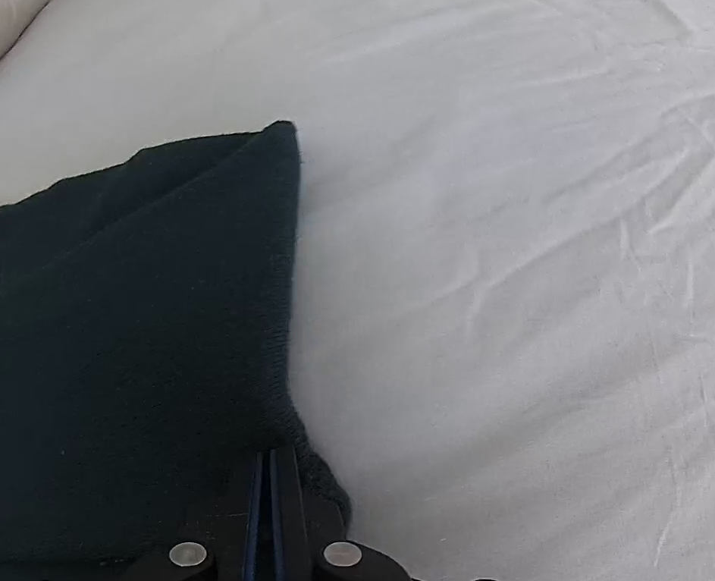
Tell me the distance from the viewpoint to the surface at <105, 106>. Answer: 273 millimetres
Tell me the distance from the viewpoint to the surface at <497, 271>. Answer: 138 millimetres
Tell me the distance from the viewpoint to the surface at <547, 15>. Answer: 223 millimetres
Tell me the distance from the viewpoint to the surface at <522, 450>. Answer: 108 millimetres
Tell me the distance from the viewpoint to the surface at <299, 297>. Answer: 147 millimetres
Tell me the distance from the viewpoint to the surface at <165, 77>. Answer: 271 millimetres
